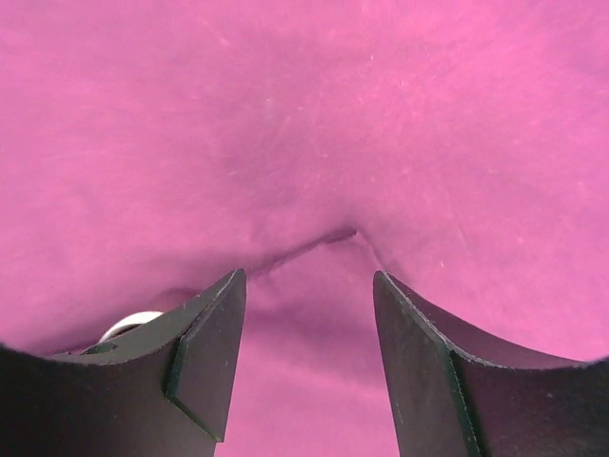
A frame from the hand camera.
Say whether the point at [81, 278] sits closer to the lens than the cloth at [304, 124] does. No.
Which sits closer to the camera, the point at [476, 64] or the point at [400, 243], in this frame? The point at [476, 64].
camera to the point at [463, 230] distance pls Around 22.9 cm.
Find the distance between the point at [353, 246] and the camera. Around 23.3 cm.
From the camera, how far is the point at [12, 145]? Around 21.5 cm.
If I drew a straight line from the point at [284, 168] to the cloth at [304, 124], how long would it be? Around 2.8 cm.
Along the viewing direction, how far away is the point at [284, 168]? Around 21.7 cm.
